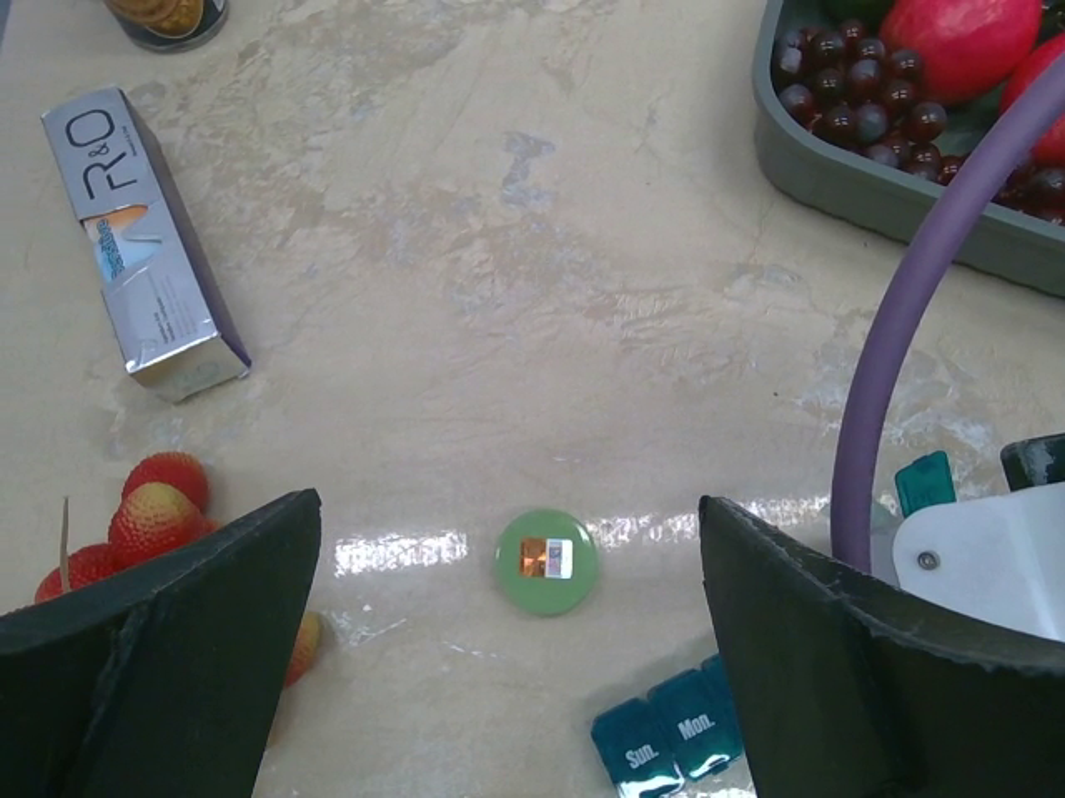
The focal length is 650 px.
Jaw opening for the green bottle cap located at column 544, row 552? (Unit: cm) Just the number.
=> 4.8
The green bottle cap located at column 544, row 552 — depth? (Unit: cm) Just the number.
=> 30.6
